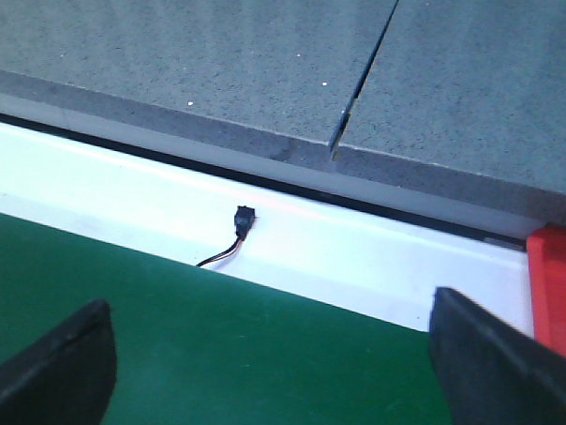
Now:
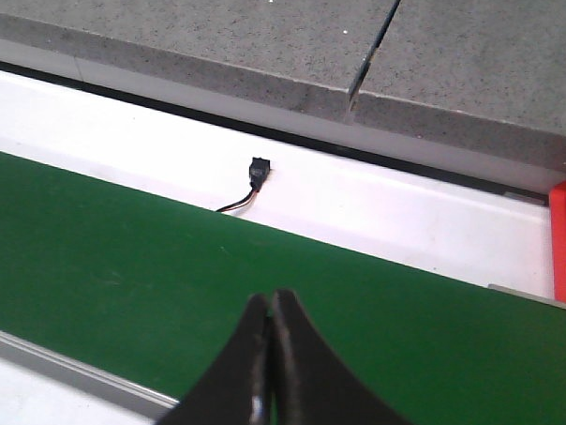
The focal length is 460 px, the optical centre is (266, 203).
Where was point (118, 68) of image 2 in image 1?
[104, 119]
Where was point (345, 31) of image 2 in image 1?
[324, 83]
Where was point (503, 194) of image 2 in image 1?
[482, 240]
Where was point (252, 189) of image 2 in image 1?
[237, 238]
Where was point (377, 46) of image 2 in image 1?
[355, 97]
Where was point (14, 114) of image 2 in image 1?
out of view
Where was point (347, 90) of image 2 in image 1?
[327, 143]
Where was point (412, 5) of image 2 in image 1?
[389, 56]
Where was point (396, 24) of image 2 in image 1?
[374, 76]
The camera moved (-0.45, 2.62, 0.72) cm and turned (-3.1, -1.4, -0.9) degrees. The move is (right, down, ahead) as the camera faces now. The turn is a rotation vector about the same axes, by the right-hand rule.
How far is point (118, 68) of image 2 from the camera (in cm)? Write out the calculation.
Match in image 1: (104, 119)
Lens distortion: small
With the camera's turn undone = (104, 119) rotated by (3.1, 1.4, 0.9) degrees = (116, 91)
Disparity in y = 91 - 68 = 23 px
Pixels from centre = 91 - 203 = -112 px
Depth = (focal length · move down - pixels from centre · move ahead) / disparity = (460 · 2.62 - (-112) · 0.72) / 23 = (1205.2 - (-80.64)) / 23 = 1285.84 / 23 = 55.9 cm
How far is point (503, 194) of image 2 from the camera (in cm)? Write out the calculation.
Match in image 1: (482, 240)
Lens distortion: small
With the camera's turn undone = (482, 240) rotated by (3.1, 1.4, 0.9) degrees = (495, 219)
Disparity in y = 219 - 194 = 25 px
Pixels from centre = 219 - 203 = 16 px
Depth = (focal length · move down - pixels from centre · move ahead) / disparity = (460 · 2.62 - 16 · 0.72) / 25 = (1205.2 - 11.52) / 25 = 1193.68 / 25 = 47.7 cm
